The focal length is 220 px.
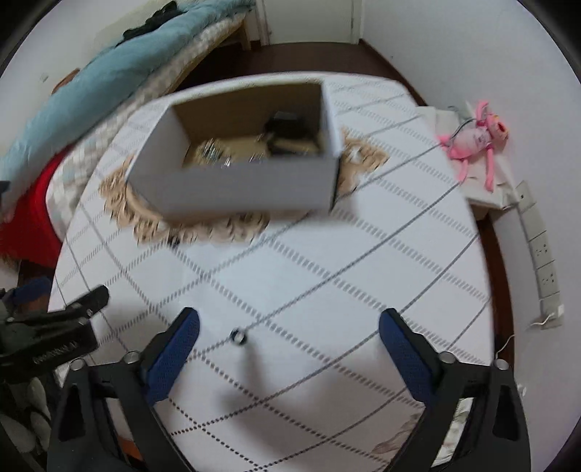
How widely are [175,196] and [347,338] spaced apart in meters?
0.181

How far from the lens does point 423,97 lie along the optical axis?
829 millimetres

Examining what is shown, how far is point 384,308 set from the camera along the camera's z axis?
0.160m

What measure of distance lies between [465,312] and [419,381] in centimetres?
13.8

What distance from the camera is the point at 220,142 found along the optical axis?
0.784 feet

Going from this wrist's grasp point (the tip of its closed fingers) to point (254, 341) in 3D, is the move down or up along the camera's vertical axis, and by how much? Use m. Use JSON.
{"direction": "down", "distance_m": 0.036}

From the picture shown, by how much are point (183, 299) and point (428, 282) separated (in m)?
0.212

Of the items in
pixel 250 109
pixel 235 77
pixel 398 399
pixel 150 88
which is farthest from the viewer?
pixel 235 77

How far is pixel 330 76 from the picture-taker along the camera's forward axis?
0.303m

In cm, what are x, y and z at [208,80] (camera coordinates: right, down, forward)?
(-56.4, -117.2, 118.3)

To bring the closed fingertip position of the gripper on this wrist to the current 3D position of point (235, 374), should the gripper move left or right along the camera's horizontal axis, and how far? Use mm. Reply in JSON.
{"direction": "left", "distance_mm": 42}

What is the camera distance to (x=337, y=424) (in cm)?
12.7

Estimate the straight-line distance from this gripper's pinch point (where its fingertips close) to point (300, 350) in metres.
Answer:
0.048

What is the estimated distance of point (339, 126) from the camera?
0.797 feet

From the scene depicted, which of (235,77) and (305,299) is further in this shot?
(235,77)

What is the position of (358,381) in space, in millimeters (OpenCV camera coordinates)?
(52, 101, 140)

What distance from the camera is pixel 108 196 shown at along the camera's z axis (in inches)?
9.32

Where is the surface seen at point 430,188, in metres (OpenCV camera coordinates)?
(0.151, -0.061, 0.199)

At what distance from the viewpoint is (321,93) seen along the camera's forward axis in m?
0.189

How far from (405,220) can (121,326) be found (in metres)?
0.296

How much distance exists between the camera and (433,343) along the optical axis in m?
0.143

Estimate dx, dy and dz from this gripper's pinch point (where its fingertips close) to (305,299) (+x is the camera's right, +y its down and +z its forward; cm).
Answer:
(1.2, 0.4, 3.9)

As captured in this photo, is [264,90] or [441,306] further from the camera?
[264,90]

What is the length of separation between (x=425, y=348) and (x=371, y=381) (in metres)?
0.093

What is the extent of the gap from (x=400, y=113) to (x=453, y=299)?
0.258 meters

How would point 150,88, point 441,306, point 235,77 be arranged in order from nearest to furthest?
1. point 441,306
2. point 150,88
3. point 235,77

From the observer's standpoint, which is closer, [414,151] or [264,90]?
[264,90]
